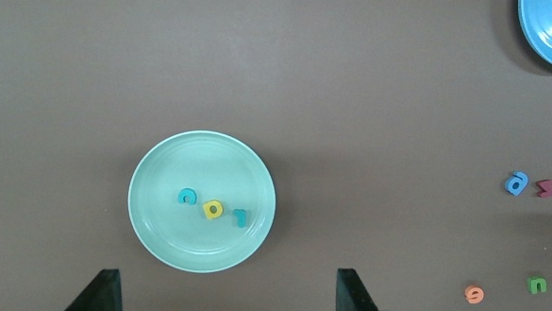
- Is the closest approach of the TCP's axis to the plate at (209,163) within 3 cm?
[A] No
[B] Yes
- [A] No
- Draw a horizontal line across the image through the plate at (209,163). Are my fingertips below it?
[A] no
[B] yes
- [B] yes
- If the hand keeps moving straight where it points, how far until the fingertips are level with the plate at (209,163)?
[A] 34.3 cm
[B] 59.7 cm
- [A] 34.3 cm
